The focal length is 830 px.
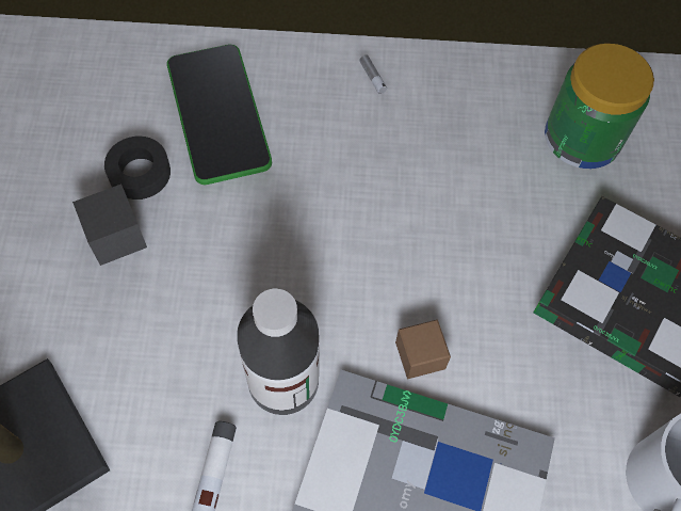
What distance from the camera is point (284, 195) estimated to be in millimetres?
777

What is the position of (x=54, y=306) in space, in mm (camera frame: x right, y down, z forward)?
(-249, 45, 721)

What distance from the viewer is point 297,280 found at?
2.422 feet

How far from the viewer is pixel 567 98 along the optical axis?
29.07 inches

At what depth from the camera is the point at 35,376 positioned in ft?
2.223

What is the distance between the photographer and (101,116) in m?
0.812

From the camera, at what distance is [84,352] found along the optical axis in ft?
2.307

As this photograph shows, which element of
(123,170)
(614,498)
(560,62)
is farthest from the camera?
(560,62)

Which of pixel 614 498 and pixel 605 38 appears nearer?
pixel 614 498

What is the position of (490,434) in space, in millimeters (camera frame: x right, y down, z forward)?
(121, 144, 667)

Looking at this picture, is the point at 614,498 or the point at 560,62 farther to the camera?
the point at 560,62

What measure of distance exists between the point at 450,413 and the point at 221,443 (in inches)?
7.32

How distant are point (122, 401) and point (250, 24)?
1137 millimetres

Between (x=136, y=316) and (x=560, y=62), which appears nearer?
(x=136, y=316)

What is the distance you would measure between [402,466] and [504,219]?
25.4 cm

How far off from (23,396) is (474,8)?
1.308 meters

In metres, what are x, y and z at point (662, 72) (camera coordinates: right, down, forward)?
(0.332, -0.189, 0.853)

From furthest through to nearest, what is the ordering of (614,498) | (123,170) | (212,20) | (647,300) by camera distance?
(212,20) > (123,170) > (647,300) > (614,498)

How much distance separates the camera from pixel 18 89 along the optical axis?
2.703 ft

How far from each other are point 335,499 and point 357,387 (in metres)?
0.092

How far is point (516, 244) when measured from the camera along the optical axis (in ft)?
2.491

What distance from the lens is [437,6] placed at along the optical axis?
1691 millimetres

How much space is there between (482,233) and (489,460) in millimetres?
212
